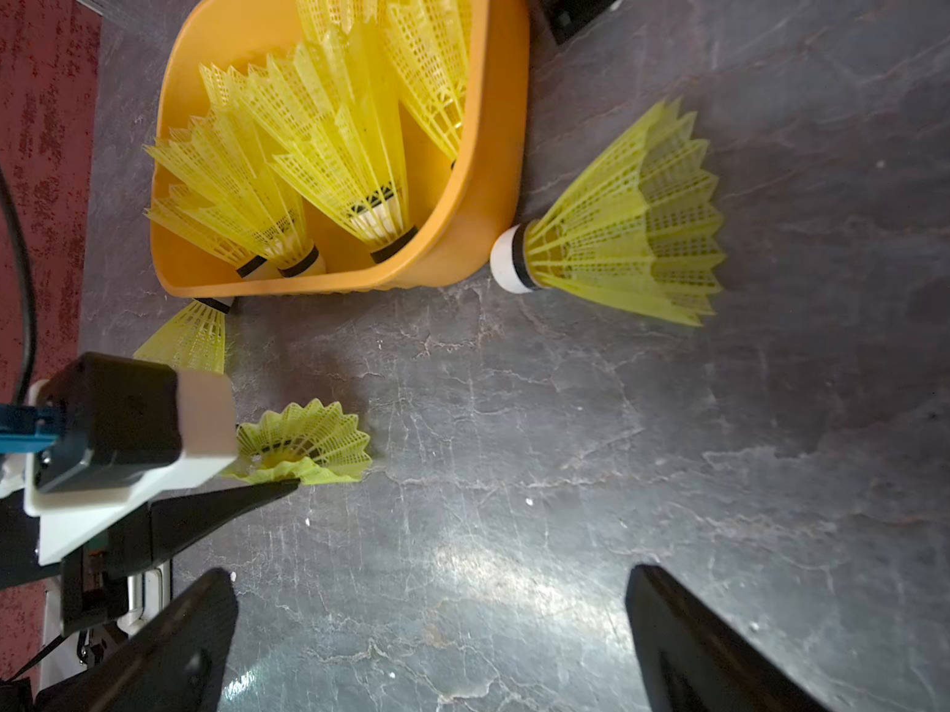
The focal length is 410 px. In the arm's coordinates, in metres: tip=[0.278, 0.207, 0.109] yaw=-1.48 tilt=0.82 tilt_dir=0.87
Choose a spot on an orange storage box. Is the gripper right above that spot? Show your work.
Orange storage box: at (463, 202)
Going straight down, the gripper lands at: (571, 506)
Gap right in the image ≈ -0.016 m
Gap up in the image ≈ 0.104 m
Image right, in the arm's axes = (cos(yaw), sin(yaw)) = (cos(-1.48), sin(-1.48)) = (0.091, -0.996)
Image up, in the arm's axes = (-sin(yaw), cos(yaw)) = (0.996, 0.091)
Move = gap right × image right + gap up × image up = -0.016 × (0.091, -0.996) + 0.104 × (0.996, 0.091) = (0.102, 0.025) m
Goal = tip + move = (0.278, 0.207) + (0.102, 0.025) = (0.380, 0.232) m
Length of the move = √(0.102² + 0.025²) = 0.105 m
Lined up (within 0.02 m)? 0.105 ≥ 0.02, so no
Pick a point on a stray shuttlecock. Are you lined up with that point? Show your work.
Stray shuttlecock: at (186, 345)
Going straight down, the gripper lands at: (571, 506)
Gap right in the image ≈ -0.260 m
Gap up in the image ≈ 0.075 m
Image right, in the arm's axes = (cos(yaw), sin(yaw)) = (cos(-1.48), sin(-1.48)) = (0.091, -0.996)
Image up, in the arm's axes = (-sin(yaw), cos(yaw)) = (0.996, 0.091)
Move = gap right × image right + gap up × image up = -0.260 × (0.091, -0.996) + 0.075 × (0.996, 0.091) = (0.051, 0.266) m
Goal = tip + move = (0.278, 0.207) + (0.051, 0.266) = (0.329, 0.473) m
Length of the move = √(0.051² + 0.266²) = 0.271 m
Lined up (within 0.02 m)? 0.271 ≥ 0.02, so no
